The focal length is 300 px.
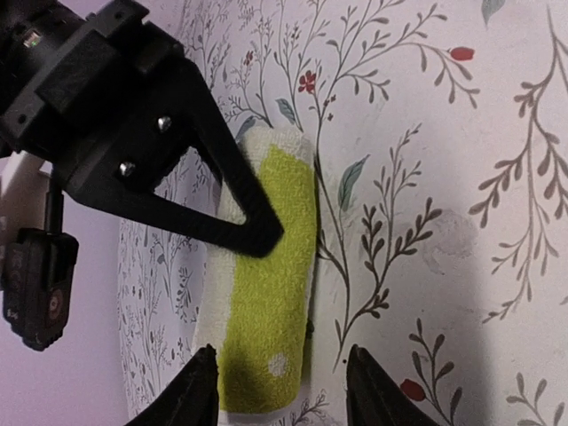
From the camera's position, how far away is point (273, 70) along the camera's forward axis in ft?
0.637

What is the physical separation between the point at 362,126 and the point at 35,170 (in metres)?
0.150

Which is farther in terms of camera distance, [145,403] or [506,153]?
[145,403]

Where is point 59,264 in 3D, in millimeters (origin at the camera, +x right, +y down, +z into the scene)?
(-98, 25, 108)

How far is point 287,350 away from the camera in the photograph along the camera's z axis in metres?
0.111

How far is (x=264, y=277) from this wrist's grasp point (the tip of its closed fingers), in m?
0.035

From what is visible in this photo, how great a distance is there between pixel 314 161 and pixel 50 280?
0.139 metres

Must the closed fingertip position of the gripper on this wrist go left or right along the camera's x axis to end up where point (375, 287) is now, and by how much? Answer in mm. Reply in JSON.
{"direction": "right", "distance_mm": 38}

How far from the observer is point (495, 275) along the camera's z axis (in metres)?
0.080

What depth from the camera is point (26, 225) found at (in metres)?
0.101

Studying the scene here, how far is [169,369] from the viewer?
0.886 feet

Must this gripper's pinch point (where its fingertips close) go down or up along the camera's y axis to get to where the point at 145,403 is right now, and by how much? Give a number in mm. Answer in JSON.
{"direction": "down", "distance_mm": 226}

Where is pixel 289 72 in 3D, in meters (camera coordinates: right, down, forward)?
(0.005, -0.087, 0.180)

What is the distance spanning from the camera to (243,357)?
0.106 m

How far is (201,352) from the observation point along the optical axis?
0.278ft

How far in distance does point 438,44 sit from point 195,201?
0.220 m

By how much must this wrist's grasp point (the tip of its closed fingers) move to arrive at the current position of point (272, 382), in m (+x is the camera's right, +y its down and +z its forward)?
(-0.004, 0.016, 0.012)

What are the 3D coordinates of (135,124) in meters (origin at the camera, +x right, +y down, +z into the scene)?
(-0.052, -0.030, 0.097)

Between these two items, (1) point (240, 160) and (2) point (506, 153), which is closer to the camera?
(2) point (506, 153)

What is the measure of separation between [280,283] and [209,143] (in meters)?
0.061

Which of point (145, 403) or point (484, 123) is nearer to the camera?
point (484, 123)

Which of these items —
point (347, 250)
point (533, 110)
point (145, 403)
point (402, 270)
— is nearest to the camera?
point (533, 110)

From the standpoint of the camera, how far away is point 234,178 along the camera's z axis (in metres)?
0.117

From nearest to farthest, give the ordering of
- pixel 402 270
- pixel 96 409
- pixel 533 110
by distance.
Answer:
pixel 533 110
pixel 402 270
pixel 96 409

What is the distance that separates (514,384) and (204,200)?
23.6cm

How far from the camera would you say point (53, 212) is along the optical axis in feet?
0.360

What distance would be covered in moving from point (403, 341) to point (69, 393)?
1.980 feet
